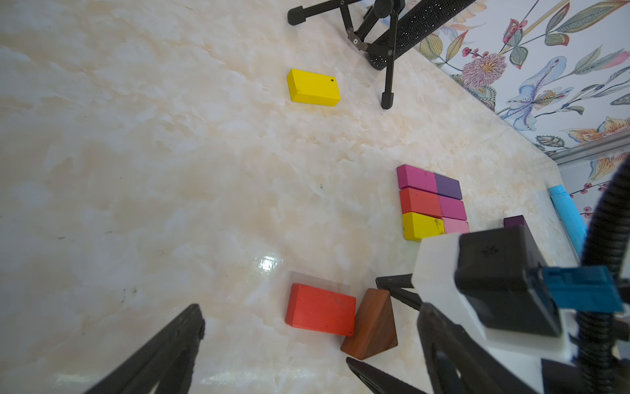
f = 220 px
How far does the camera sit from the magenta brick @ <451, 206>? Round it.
0.31 m
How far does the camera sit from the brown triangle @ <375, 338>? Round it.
0.18 m
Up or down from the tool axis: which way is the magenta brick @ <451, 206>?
down
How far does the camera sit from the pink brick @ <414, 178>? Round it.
0.29 m
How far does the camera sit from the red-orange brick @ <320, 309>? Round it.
0.18 m
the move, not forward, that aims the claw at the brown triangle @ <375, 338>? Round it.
right by 0.05 m / down by 0.09 m
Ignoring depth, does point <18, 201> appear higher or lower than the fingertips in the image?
higher
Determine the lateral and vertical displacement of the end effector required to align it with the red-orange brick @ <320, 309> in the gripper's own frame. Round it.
right by 0.01 m / down by 0.08 m
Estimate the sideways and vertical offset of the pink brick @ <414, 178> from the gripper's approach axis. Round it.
right by 0.13 m / down by 0.03 m
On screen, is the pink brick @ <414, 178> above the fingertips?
yes
